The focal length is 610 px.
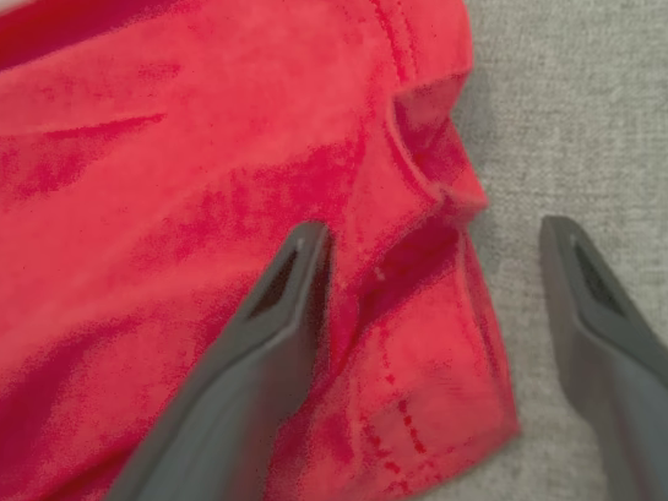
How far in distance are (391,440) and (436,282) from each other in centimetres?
2.4

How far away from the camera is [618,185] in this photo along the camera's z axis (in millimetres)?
98

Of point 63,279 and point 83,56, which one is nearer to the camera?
point 63,279

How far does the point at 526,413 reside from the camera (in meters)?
0.09

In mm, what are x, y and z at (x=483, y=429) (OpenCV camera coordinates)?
(21, 24, 83)

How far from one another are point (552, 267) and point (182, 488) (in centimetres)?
5.7

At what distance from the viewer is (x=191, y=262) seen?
0.357 ft

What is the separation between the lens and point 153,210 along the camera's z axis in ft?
0.39

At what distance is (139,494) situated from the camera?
6.8 cm

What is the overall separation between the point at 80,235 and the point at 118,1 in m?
0.06

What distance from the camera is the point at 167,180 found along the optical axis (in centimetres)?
12.1

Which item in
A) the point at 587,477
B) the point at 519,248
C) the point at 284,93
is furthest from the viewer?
the point at 284,93

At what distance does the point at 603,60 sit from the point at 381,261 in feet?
0.21

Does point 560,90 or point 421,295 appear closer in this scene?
point 421,295

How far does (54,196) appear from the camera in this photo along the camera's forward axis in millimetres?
127

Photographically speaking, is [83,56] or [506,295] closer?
[506,295]

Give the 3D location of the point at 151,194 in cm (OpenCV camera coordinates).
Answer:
(-3.4, -1.1, 12.0)

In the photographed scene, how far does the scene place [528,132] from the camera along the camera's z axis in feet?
0.36

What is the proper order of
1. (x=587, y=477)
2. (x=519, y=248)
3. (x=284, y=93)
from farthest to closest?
1. (x=284, y=93)
2. (x=519, y=248)
3. (x=587, y=477)

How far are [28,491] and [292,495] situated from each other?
0.04 meters

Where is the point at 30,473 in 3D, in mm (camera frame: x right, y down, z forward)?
(-43, 32, 96)

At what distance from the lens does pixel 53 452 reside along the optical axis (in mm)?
97

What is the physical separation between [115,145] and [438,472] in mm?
91
